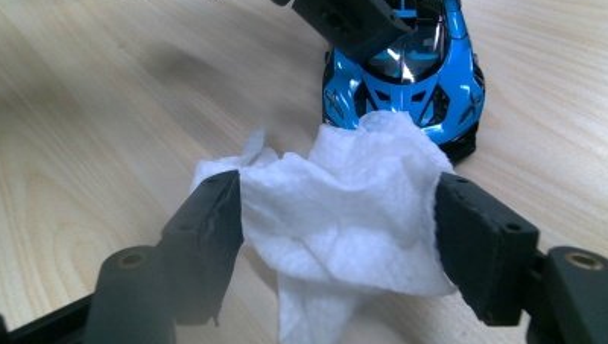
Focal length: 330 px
I'd like the distance from the camera to pixel column 64, row 31. Tell me briefly.
Its depth is about 227 millimeters.

Pixel column 167, row 57 closer than pixel column 405, row 140? Return a boolean.
false

Tell me the depth offset from pixel column 399, row 105 to pixel column 84, row 19. Tell me briefly.
It's 98 millimeters deeper.

Now find how far pixel column 64, row 31 is from pixel column 167, row 57. Tell me briefly.
~91 millimeters

Depth check: is pixel column 316, row 102 in front of pixel column 437, row 92 from the camera's point of view? Return a boolean.
false

